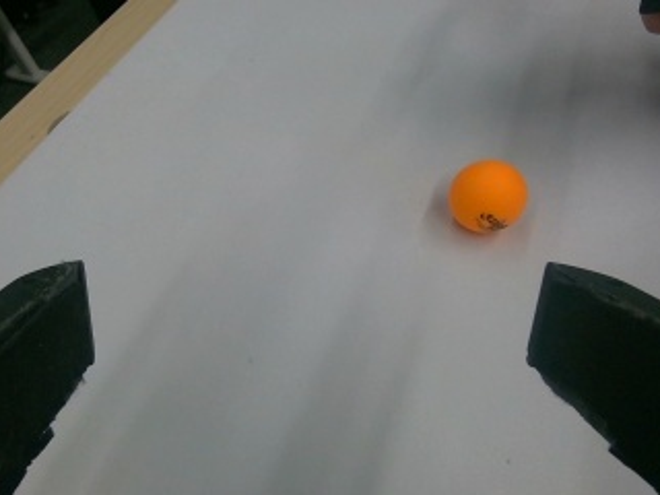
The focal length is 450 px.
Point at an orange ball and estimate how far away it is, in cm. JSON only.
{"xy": [489, 186], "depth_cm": 23.5}
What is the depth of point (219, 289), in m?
0.268
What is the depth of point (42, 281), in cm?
7.5
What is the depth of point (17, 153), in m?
0.393
